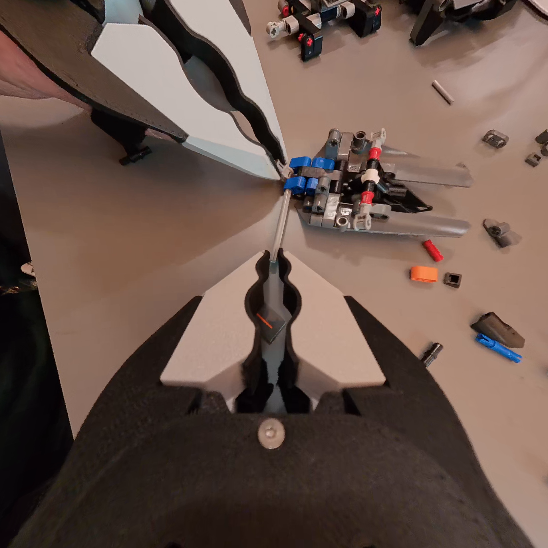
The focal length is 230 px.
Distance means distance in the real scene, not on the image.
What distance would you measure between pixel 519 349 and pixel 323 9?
28.4 cm

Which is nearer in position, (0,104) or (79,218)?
(79,218)

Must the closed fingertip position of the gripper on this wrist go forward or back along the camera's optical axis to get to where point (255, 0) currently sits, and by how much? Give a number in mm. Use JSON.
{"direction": "forward", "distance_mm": 63}

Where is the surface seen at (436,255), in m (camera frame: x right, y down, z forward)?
(0.105, -0.012, 0.149)

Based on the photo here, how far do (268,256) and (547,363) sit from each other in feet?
0.578

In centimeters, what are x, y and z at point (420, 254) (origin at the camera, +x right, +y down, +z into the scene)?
(9.8, -1.3, 15.4)

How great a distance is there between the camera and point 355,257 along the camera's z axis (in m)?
0.155

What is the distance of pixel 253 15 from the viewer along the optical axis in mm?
211

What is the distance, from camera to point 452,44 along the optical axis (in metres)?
0.198

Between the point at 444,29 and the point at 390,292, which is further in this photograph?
the point at 444,29

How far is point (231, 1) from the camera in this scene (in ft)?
0.346

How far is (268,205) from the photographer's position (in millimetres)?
165

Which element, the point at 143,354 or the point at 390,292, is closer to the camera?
the point at 143,354

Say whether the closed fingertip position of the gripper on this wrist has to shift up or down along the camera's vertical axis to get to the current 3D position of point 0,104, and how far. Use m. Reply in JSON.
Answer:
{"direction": "up", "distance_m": 0.126}

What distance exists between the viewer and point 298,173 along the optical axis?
0.520 feet

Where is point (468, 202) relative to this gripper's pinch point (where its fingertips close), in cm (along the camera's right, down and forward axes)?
(13.7, -3.5, 1.0)

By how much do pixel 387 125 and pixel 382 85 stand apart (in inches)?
1.57

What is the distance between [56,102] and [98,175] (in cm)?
8.4

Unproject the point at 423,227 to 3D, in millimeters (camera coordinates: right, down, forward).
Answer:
(92, -29, 141)

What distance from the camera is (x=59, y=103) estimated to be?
190 millimetres

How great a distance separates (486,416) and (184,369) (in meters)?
0.168

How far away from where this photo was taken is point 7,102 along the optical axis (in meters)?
0.191

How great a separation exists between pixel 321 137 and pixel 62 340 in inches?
8.93

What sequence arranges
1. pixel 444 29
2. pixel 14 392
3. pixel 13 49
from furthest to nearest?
1. pixel 444 29
2. pixel 14 392
3. pixel 13 49

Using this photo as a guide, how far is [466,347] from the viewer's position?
0.139 m

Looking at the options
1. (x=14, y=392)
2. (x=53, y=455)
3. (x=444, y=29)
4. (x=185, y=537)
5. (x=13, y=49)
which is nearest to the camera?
(x=185, y=537)

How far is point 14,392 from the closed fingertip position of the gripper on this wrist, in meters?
0.199
